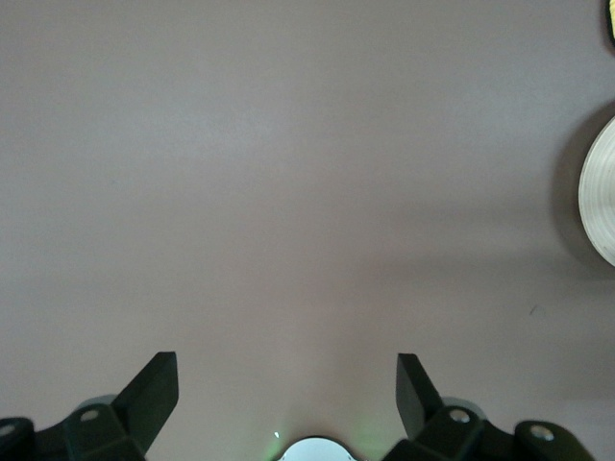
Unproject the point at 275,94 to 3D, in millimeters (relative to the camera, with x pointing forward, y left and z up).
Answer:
(590, 56, 223)

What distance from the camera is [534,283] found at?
628mm

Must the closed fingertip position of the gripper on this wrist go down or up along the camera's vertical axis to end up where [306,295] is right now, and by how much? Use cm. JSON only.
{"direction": "down", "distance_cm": 4.4}

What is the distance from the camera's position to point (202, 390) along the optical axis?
69.6 cm

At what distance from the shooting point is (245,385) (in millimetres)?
689

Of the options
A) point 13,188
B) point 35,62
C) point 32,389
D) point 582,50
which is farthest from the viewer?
point 32,389

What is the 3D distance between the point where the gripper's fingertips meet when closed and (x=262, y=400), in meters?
0.589

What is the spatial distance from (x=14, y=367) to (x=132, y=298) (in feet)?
0.924

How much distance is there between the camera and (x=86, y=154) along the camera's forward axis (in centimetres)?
62.4

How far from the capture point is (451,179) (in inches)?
23.70

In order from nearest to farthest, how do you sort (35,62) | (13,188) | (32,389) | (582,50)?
(582,50) < (35,62) < (13,188) < (32,389)

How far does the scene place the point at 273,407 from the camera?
695 millimetres

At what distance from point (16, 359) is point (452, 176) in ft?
2.822

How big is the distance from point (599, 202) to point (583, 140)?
0.329ft

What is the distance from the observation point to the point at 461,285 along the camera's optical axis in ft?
2.082

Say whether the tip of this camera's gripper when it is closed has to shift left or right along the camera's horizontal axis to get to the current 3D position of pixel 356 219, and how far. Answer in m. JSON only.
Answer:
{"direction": "right", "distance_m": 0.086}

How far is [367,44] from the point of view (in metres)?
0.569

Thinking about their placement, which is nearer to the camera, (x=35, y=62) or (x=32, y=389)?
(x=35, y=62)

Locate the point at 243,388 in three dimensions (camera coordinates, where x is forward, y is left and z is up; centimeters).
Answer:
(69.1, 12.5, -28.6)

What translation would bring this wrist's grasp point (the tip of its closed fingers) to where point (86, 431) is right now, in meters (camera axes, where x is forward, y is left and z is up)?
(-0.067, 0.049, 0.010)

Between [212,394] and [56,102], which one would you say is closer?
[56,102]

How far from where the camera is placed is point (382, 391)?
2.223 ft

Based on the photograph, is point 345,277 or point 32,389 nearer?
point 345,277

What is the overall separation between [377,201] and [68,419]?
1.806 ft

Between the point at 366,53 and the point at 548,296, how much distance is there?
504 millimetres

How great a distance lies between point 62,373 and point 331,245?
567 millimetres

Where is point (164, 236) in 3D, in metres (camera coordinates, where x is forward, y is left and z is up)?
(0.644, 0.252, -0.004)
